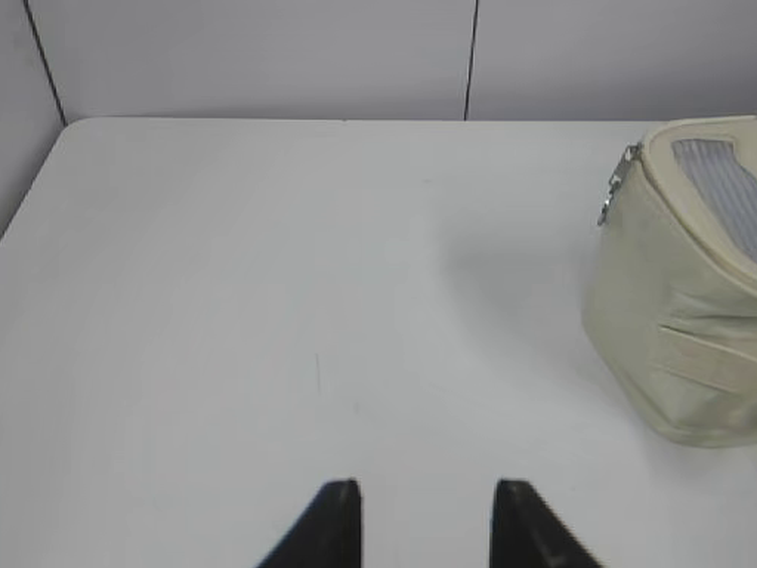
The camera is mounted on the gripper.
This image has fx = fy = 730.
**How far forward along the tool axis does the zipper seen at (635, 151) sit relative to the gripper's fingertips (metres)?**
0.332 metres.

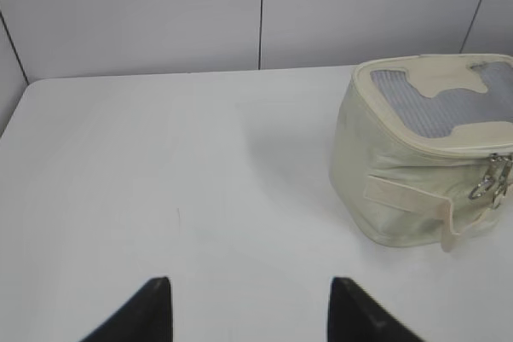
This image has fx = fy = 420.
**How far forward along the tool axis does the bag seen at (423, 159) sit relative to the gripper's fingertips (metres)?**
0.236 metres.

